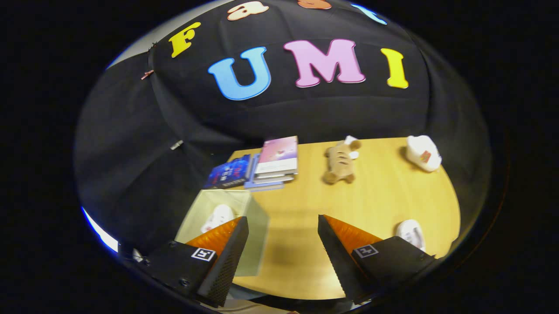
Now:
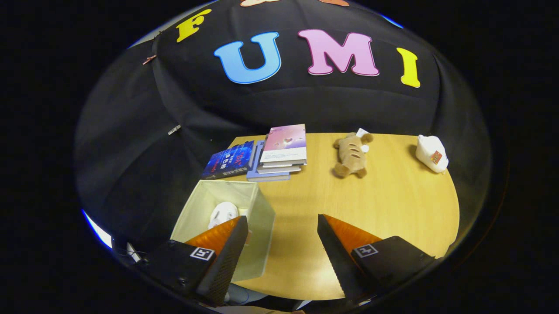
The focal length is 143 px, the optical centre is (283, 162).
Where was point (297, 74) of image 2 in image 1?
[286, 87]
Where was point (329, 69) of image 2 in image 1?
[316, 80]
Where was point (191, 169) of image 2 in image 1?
[194, 182]
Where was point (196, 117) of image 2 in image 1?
[197, 133]
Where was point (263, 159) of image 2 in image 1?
[258, 171]
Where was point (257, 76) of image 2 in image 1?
[250, 93]
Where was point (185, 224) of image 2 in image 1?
[188, 230]
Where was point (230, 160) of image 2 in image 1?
[230, 173]
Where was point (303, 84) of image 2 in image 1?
[293, 97]
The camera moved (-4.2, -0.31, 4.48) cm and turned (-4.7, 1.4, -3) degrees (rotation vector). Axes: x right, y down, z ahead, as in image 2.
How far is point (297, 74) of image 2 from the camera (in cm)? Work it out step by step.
In image 1: (286, 87)
Lens distortion: too large to triangulate
Estimated depth: about 52.9 cm
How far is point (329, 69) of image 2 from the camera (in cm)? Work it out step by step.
In image 1: (316, 80)
Lens distortion: too large to triangulate
Estimated depth: about 48.2 cm
